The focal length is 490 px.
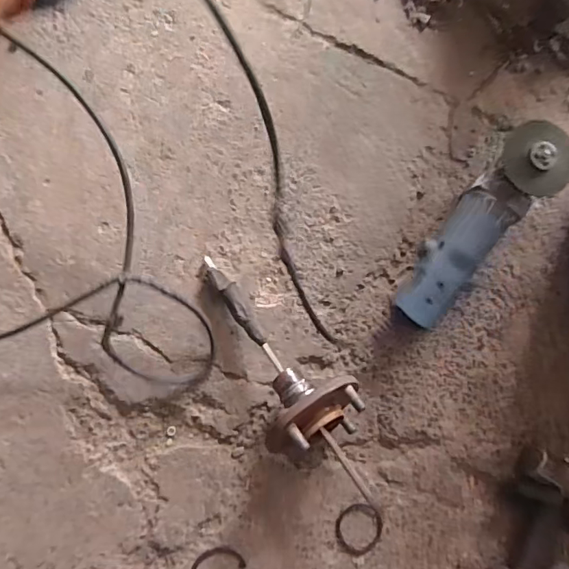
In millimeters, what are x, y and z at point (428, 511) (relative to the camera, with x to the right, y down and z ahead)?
(170, 269, 594)

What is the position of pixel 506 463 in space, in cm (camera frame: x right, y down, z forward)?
(26.9, 21.8, 61.6)

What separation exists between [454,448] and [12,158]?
0.614 meters

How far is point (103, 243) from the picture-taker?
1.790 feet

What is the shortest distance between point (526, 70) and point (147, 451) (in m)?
0.669

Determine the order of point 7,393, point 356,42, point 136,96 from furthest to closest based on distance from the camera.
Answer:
point 356,42, point 136,96, point 7,393

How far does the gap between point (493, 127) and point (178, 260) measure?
0.431 metres

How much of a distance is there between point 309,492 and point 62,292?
1.182 ft

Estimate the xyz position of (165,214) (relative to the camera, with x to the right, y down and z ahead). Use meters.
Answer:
(-0.138, -0.080, 0.562)

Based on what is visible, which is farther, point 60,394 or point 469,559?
point 469,559

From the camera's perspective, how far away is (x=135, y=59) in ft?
1.865

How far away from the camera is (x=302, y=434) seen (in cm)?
48.1

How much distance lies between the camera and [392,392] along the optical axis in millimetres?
597

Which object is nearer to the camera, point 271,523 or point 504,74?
point 271,523

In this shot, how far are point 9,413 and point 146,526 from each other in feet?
0.635

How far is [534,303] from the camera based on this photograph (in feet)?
2.100

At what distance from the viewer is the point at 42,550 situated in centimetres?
51.4

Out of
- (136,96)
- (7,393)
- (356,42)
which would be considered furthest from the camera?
(356,42)

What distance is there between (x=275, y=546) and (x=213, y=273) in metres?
0.317

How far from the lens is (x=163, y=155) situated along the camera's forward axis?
0.566 m

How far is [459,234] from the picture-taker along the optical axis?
0.572 m

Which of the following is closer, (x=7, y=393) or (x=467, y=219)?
(x=7, y=393)

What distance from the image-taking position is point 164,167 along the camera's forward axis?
1.855 feet
